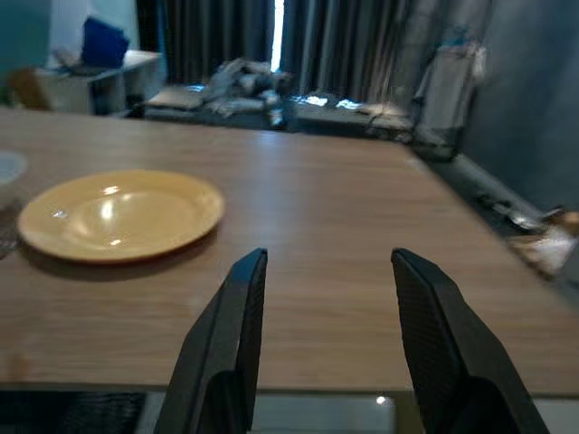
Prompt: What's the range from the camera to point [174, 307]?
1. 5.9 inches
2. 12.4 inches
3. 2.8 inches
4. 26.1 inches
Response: 2

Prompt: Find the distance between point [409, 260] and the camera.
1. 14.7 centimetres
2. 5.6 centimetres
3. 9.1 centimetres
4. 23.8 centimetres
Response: 3

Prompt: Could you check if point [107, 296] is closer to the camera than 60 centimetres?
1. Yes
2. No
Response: 1

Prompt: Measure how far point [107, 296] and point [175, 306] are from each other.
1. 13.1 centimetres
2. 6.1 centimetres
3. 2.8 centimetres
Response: 2

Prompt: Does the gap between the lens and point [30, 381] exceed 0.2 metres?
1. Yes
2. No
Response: 1

